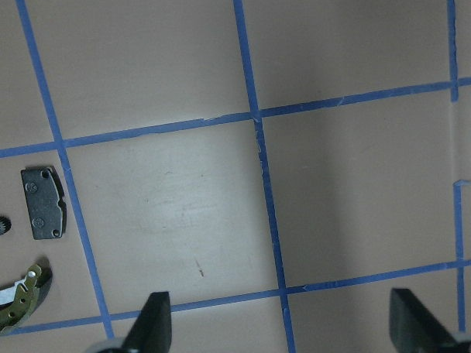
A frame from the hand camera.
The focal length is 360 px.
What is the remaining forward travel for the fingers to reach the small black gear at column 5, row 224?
approximately 28.2 cm
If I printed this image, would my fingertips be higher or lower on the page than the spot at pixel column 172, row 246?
lower
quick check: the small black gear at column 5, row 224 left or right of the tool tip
left
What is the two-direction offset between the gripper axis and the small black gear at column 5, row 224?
32.0 cm left, then 4.5 cm down
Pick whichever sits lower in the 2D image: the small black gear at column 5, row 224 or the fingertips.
the fingertips
